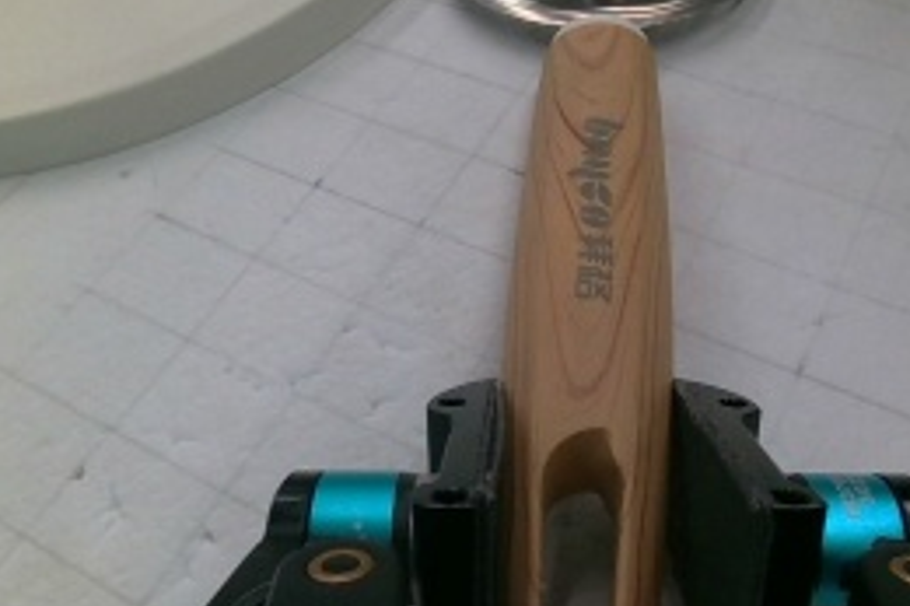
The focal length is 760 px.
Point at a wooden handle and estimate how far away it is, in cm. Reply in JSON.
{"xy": [589, 285], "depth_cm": 9.2}
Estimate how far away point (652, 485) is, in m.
0.08
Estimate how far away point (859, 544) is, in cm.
7.3
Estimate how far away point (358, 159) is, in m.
0.15
